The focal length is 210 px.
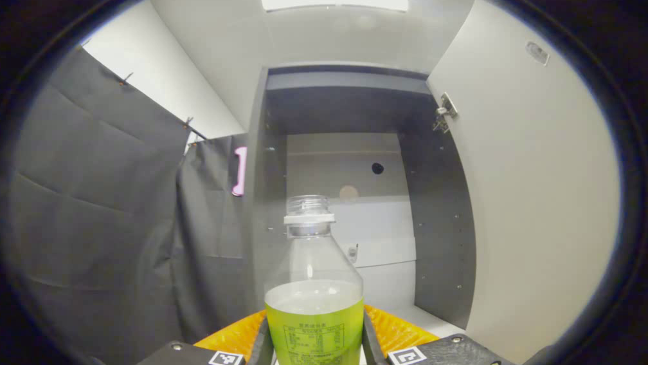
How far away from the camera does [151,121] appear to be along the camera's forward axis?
31.02 inches

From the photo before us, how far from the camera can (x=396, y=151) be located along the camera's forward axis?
0.638 meters

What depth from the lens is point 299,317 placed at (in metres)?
0.084

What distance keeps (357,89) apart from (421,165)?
0.281 m

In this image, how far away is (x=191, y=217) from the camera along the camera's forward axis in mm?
873

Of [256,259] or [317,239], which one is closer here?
[317,239]

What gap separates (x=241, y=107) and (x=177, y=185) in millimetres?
1776

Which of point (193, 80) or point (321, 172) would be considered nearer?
point (321, 172)

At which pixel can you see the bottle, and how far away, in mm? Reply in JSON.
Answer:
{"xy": [314, 306], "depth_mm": 88}

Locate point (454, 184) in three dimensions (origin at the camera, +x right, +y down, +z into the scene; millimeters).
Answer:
(265, -1, 359)

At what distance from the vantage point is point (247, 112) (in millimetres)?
2439

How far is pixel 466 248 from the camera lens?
0.986 feet

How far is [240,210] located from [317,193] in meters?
0.533

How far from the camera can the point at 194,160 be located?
3.397 ft

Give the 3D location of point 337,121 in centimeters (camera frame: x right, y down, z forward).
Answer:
(3.9, -19.3, 54.9)

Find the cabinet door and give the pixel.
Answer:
(531,210)

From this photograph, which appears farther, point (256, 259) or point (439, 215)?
point (439, 215)

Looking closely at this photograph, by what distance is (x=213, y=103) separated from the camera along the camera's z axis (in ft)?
6.176

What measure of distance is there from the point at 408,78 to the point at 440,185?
0.286 meters
